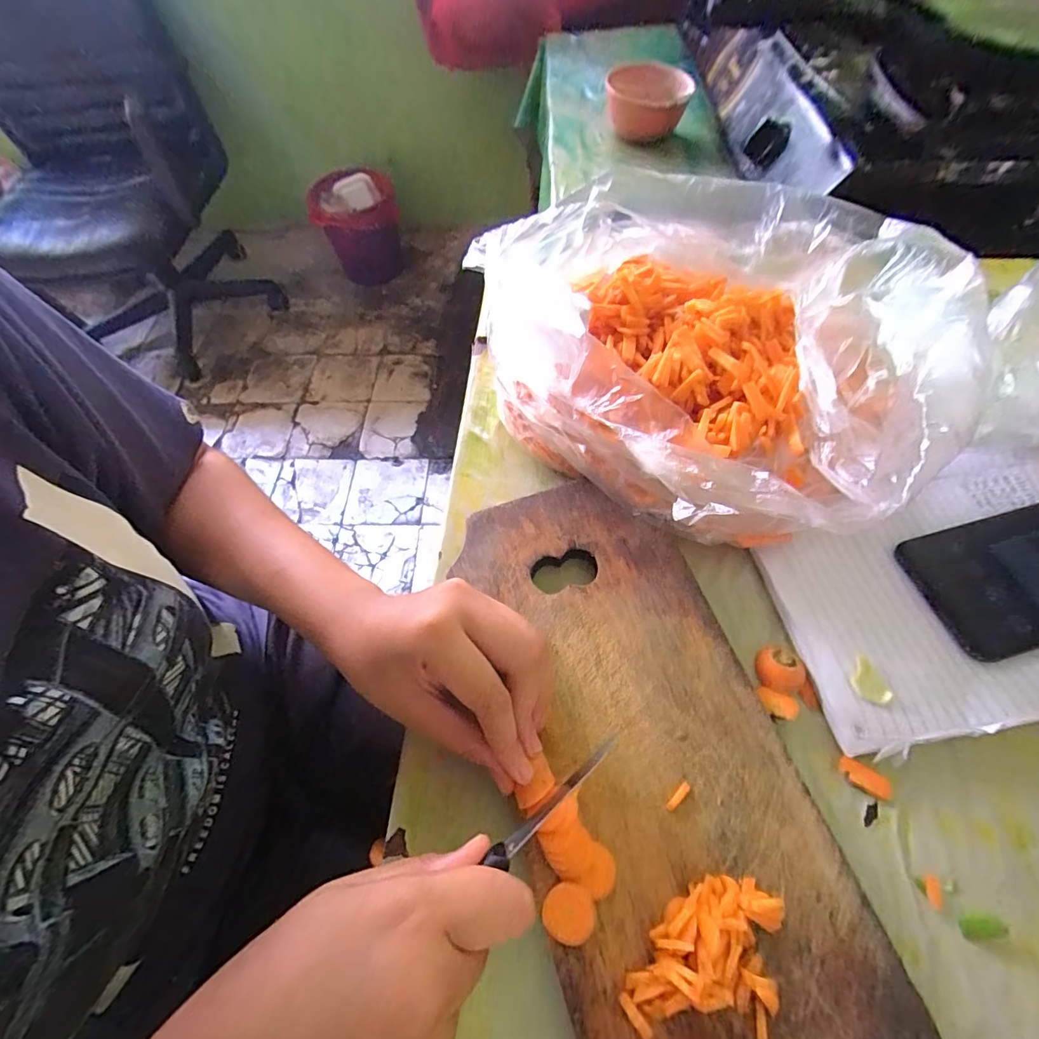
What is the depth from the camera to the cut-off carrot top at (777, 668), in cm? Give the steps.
Opposite edges: (754, 671), (806, 671)
Real size parallel to the image plane ≈ 2.8 cm
Apparent size = 806 − 754 = 52 px
Focal length ≈ 460 px
Depth = focal length × real size ÷ apparent size = 460 × 2.8 ÷ 52 = 24.8 cm
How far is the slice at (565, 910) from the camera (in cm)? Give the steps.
Opposite edges: (569, 881), (569, 947)
Real size parallel to the image plane ≈ 2.8 cm
Apparent size = 947 − 881 = 66 px
Depth = focal length × real size ÷ apparent size = 460 × 2.8 ÷ 66 = 19.5 cm
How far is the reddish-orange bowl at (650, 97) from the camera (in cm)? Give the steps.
Opposite edges: (604, 87), (695, 87)
Real size parallel to the image plane ≈ 14.2 cm
Apparent size = 695 − 604 = 91 px
Depth = focal length × real size ÷ apparent size = 460 × 14.2 ÷ 91 = 71.8 cm
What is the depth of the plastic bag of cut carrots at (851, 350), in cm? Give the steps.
Opposite edges: (479, 333), (987, 333)
Real size parallel to the image plane ≈ 30.4 cm
Apparent size = 987 − 479 = 508 px
Depth = focal length × real size ÷ apparent size = 460 × 30.4 ÷ 508 = 27.5 cm
